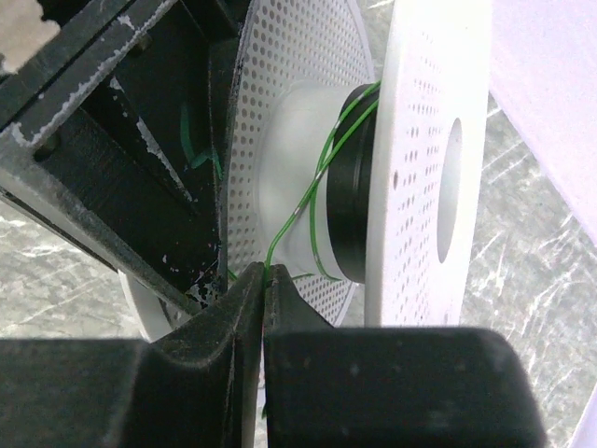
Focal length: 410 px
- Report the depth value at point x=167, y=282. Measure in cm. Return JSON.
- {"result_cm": 10.7}
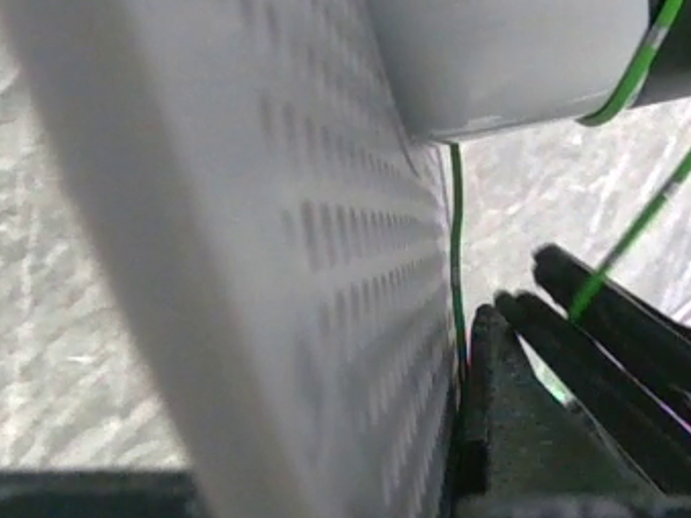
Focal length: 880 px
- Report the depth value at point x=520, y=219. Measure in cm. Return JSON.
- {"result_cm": 42.4}
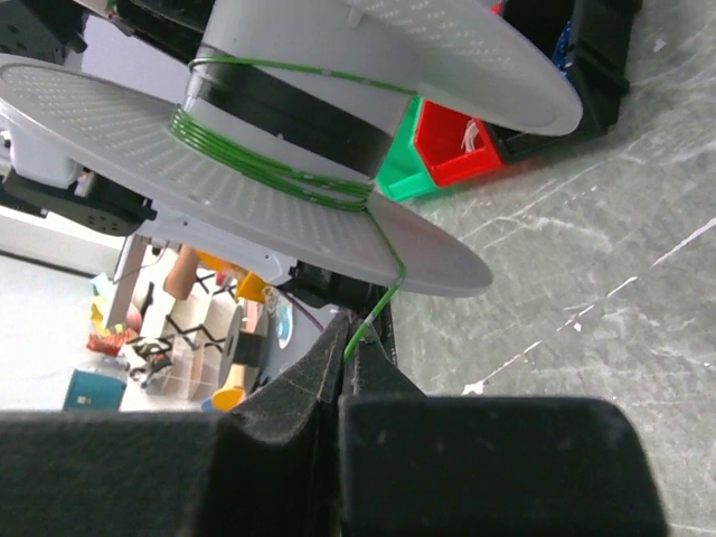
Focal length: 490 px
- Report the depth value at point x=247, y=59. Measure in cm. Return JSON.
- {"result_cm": 15.2}
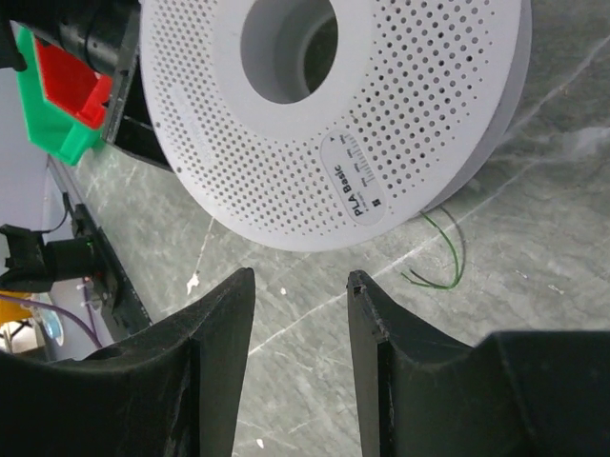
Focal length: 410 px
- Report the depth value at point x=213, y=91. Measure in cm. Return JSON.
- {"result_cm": 21.9}
